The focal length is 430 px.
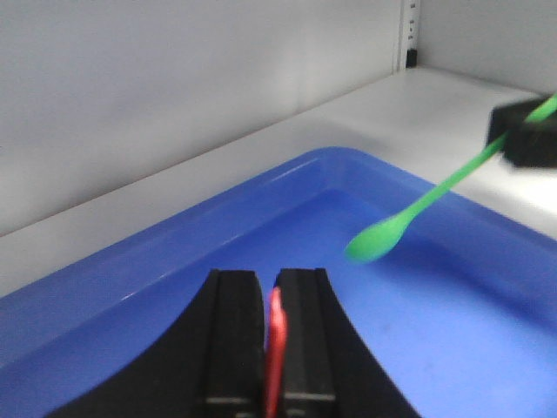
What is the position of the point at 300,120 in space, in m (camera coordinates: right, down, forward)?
(0.037, -0.081, 0.501)

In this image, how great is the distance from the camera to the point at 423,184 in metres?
0.31

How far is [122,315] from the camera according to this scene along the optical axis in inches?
11.08

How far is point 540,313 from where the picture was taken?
0.25 meters

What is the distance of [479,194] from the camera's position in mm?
354

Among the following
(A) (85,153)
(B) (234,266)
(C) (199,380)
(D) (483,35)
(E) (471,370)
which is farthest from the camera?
(D) (483,35)

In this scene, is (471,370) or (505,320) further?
(505,320)

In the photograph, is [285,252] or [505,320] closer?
[505,320]

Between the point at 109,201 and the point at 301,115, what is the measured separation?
0.24 meters

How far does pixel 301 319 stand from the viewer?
0.09 m

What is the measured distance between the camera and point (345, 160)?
1.162 feet

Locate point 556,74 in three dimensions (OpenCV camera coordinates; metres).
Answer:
(0.319, -0.128, 0.480)

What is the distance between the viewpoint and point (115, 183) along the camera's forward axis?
423mm

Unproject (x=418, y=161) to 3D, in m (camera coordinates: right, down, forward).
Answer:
(0.140, -0.027, 0.406)

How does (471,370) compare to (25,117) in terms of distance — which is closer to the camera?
(471,370)

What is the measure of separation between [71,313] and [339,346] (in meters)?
0.24

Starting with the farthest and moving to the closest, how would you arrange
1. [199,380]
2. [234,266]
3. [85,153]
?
[85,153] > [234,266] > [199,380]

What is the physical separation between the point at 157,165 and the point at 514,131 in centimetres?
34.1

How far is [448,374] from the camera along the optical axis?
0.22 meters

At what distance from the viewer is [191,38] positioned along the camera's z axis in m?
0.41

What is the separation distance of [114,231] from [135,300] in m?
0.09

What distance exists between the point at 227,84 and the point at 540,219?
0.31m

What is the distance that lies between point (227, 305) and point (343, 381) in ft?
0.11
